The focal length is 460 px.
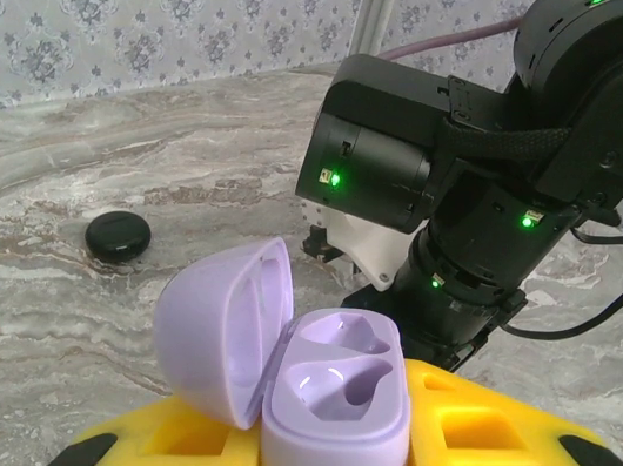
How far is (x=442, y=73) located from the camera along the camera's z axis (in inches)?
30.75

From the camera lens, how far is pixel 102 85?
58.6cm

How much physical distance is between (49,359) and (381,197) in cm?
24.6

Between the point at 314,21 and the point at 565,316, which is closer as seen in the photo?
the point at 565,316

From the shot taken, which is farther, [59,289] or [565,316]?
[565,316]

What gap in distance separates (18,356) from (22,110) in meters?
0.316

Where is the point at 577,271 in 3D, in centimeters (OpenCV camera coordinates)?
(29.3, 4.3, 49.5)

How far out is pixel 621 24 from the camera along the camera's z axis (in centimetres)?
13.8

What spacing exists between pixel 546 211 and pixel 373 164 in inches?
2.93

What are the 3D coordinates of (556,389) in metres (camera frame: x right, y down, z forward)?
(0.200, 0.127, 0.371)

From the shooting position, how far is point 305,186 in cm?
20.7

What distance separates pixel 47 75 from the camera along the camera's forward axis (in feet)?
1.761

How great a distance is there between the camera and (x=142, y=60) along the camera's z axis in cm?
60.3

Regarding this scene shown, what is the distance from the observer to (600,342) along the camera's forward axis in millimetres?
422

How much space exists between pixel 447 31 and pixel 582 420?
624 mm

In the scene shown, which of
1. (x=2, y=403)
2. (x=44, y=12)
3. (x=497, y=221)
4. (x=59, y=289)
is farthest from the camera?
(x=44, y=12)

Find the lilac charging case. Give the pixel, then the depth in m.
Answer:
(341, 409), 0.071 m

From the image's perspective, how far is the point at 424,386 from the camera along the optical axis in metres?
0.077
